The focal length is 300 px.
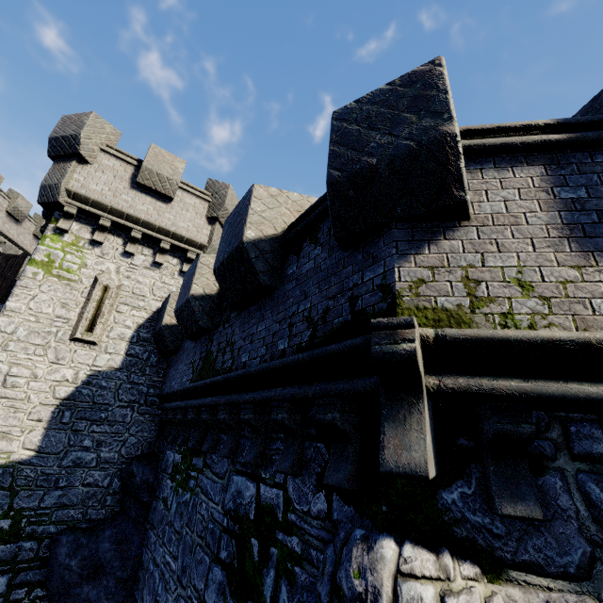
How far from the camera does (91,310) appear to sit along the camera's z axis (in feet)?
31.6

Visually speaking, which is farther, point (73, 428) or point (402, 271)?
point (73, 428)

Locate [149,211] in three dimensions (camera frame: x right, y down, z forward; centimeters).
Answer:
(-569, -336, 1127)

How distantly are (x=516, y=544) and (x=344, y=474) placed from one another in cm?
144

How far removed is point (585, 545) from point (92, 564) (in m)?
10.4

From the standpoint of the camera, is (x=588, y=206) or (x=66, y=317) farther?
(x=66, y=317)

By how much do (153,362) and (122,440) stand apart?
2.46 metres

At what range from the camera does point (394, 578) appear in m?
2.28

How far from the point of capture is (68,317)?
9320 millimetres

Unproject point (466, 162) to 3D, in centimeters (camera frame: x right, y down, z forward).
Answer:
(178, -150, 324)

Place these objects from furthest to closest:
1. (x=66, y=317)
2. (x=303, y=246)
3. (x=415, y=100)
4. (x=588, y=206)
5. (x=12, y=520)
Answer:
(x=66, y=317) → (x=12, y=520) → (x=303, y=246) → (x=415, y=100) → (x=588, y=206)

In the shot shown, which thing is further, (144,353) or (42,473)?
(144,353)

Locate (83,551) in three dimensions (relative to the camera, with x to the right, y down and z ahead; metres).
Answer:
(-5.63, 6.46, 7.79)

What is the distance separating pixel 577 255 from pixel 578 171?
3.36 feet

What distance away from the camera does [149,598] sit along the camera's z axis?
6.62 m

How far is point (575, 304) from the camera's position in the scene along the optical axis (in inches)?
96.3

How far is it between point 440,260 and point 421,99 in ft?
5.78

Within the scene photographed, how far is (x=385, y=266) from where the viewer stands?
2953 millimetres

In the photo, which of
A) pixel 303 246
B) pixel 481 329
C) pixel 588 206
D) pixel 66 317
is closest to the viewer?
pixel 481 329

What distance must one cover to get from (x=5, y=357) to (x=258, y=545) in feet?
28.9

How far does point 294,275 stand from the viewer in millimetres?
4516

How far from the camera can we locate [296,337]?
3924mm

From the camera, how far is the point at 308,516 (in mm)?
3471
